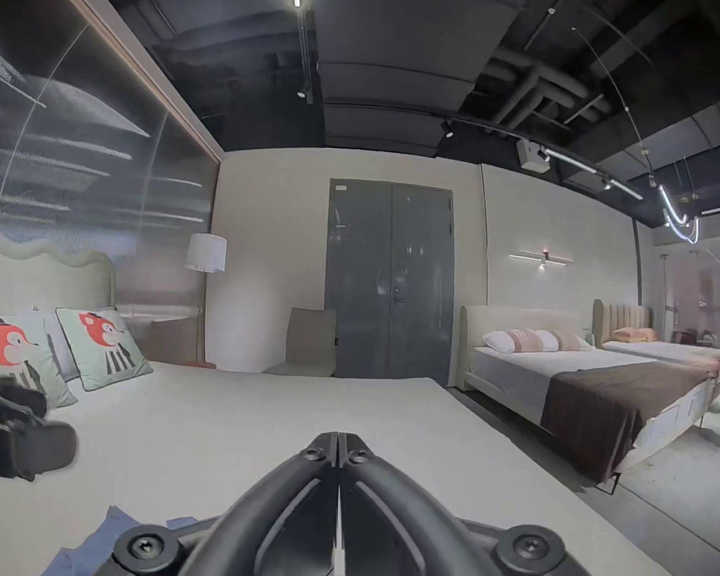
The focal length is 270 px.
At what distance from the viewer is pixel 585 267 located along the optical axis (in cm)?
323.5

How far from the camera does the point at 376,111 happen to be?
239.3 cm

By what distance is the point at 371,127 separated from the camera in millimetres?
2705

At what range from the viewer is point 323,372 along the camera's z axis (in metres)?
1.763

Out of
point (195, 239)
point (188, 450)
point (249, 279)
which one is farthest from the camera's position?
point (249, 279)

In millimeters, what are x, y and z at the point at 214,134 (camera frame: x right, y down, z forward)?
(-1881, -2110, 2985)

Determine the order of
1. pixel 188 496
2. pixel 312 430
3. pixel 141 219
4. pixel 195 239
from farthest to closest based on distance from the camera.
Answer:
pixel 195 239 > pixel 141 219 > pixel 312 430 > pixel 188 496

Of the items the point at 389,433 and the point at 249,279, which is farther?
the point at 249,279

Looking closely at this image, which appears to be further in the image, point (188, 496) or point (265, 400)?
point (265, 400)

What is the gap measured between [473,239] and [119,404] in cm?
345.8

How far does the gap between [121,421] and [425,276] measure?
294.2 cm

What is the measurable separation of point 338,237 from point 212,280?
1487 mm

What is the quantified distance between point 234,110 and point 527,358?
4.449 meters

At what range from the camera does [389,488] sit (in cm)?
6.6

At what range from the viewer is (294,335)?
6.639 feet

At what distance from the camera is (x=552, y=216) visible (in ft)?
10.643

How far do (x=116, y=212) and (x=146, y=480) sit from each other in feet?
6.091

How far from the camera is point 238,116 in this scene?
3017mm

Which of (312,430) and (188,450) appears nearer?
(188,450)

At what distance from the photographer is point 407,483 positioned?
67 millimetres

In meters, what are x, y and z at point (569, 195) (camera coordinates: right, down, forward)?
(3.227, -1.508, 3.328)

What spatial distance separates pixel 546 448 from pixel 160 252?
131.39 inches

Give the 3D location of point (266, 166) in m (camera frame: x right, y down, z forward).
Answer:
(-1.094, -1.480, 2.988)
